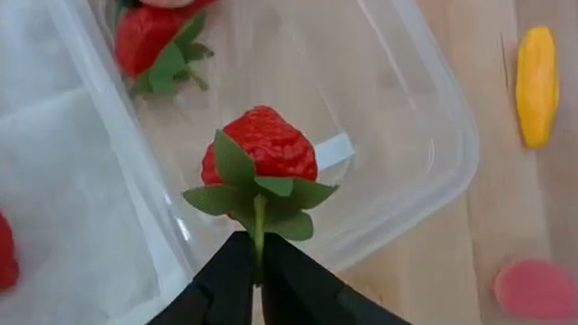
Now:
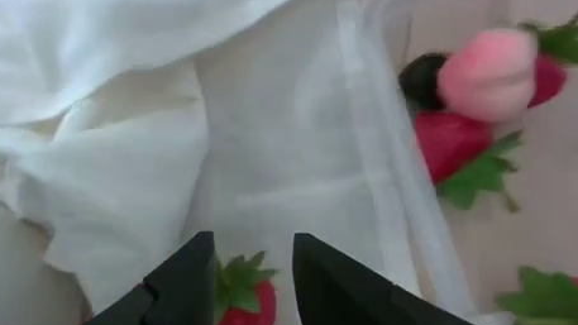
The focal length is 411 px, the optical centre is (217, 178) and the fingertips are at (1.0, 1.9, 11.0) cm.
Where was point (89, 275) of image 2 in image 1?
out of view
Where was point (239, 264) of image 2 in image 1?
out of view
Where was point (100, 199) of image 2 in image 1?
out of view
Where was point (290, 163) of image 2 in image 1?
[5, 86]
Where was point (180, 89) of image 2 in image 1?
out of view
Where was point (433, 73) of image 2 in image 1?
out of view
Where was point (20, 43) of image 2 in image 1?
out of view
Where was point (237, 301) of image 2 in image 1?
out of view
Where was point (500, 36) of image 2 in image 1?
out of view
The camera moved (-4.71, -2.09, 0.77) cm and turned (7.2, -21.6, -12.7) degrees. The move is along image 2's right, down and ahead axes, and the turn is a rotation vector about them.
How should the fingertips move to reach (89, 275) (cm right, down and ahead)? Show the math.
Match in image 1: out of view, so can't triangulate
Estimated depth ≈ 13.5 cm
Right of the camera = (x − centre x) × depth / focal length = (89 − 217) × 13.5 / 411 = -4.2 cm
Down from the camera = (y − centre y) × depth / focal length = (275 − 178) × 13.5 / 411 = 3.2 cm
From the fingertips = (right, down, depth) − fingertips = (-4.2, 3.2, 13.5) − (1.0, 1.9, 11.0) = (-5.2, 1.3, 2.5) cm
Would the fingertips close on that exact spot? no
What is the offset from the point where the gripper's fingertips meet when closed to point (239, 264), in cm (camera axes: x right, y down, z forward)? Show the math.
Match in image 1: out of view, so can't triangulate
Estimated depth ≈ 17.7 cm
Right of the camera = (x − centre x) × depth / focal length = (239 − 217) × 17.7 / 411 = 0.9 cm
Down from the camera = (y − centre y) × depth / focal length = (264 − 178) × 17.7 / 411 = 3.7 cm
From the fingertips = (right, down, depth) − fingertips = (0.9, 3.7, 17.7) − (1.0, 1.9, 11.0) = (-0.1, 1.8, 6.7) cm
Would the fingertips close on that exact spot? no
